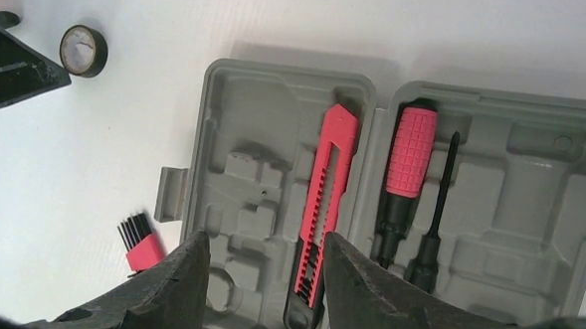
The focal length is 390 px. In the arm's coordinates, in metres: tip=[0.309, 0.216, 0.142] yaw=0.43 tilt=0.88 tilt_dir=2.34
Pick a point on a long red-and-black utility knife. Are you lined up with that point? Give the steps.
Long red-and-black utility knife: at (328, 183)
Spot straight below the gripper: (331, 207)
Error right in the image: about -0.004 m
Error up in the image: about 0.016 m
Image right, in the arm's axes = (cos(yaw), sin(yaw)) = (cos(0.43), sin(0.43)) = (0.909, 0.417)
Image up, in the arm's axes = (-sin(yaw), cos(yaw)) = (-0.417, 0.909)
Move = error right * image right + error up * image up = -0.004 * (0.909, 0.417) + 0.016 * (-0.417, 0.909) = (-0.010, 0.013) m
New position = tip + move = (0.309, 0.216) + (-0.010, 0.013) = (0.299, 0.229) m
Distance to move = sqrt((-0.010)^2 + 0.013^2) = 0.016 m
Lined up (within 0.02 m)? 0.016 < 0.02, so yes
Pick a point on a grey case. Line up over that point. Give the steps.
Grey case: at (511, 257)
Spot straight below the gripper: (331, 207)
Error right in the image: about 0.107 m
Error up in the image: about -0.027 m
Image right, in the arm's axes = (cos(yaw), sin(yaw)) = (cos(0.43), sin(0.43)) = (0.909, 0.417)
Image up, in the arm's axes = (-sin(yaw), cos(yaw)) = (-0.417, 0.909)
Move = error right * image right + error up * image up = 0.107 * (0.909, 0.417) + (-0.027) * (-0.417, 0.909) = (0.109, 0.020) m
New position = tip + move = (0.309, 0.216) + (0.109, 0.020) = (0.418, 0.236) m
Distance to move = sqrt(0.109^2 + 0.020^2) = 0.111 m
Lined up before moving (within 0.02 m)? 0.111 >= 0.02, so no
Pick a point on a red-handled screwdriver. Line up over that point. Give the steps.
Red-handled screwdriver: at (412, 148)
Spot straight below the gripper: (331, 207)
Error right in the image: about 0.049 m
Error up in the image: about 0.038 m
Image right, in the arm's axes = (cos(yaw), sin(yaw)) = (cos(0.43), sin(0.43)) = (0.909, 0.417)
Image up, in the arm's axes = (-sin(yaw), cos(yaw)) = (-0.417, 0.909)
Move = error right * image right + error up * image up = 0.049 * (0.909, 0.417) + 0.038 * (-0.417, 0.909) = (0.029, 0.055) m
New position = tip + move = (0.309, 0.216) + (0.029, 0.055) = (0.338, 0.271) m
Distance to move = sqrt(0.029^2 + 0.055^2) = 0.062 m
Lined up before moving (within 0.02 m)? 0.062 >= 0.02, so no
